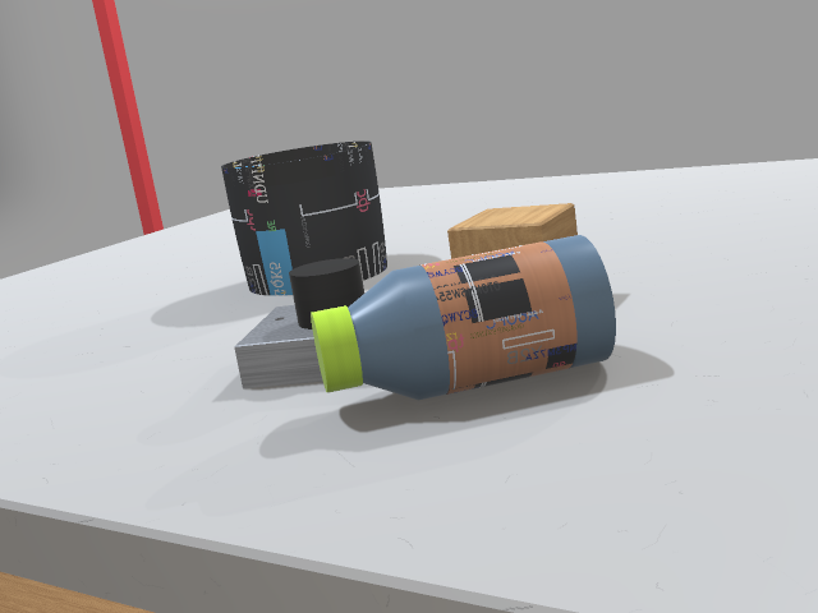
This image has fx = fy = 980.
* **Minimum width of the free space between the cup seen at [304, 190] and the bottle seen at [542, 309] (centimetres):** 18.7
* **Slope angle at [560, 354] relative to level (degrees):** 58
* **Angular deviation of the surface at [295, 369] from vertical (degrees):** 0
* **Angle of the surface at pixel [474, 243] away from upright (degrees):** 0
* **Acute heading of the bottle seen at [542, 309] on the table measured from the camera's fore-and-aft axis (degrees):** 81
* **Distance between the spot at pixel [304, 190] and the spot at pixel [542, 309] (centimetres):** 24.3
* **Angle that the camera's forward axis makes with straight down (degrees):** 76
